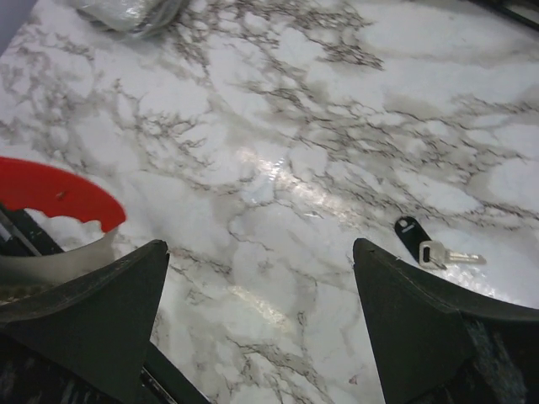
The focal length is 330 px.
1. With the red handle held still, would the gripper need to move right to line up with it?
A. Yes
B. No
B
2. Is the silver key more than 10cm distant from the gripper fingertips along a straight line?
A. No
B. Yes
B
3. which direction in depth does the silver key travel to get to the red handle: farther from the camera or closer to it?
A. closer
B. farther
A
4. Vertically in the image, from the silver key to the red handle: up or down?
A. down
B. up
B
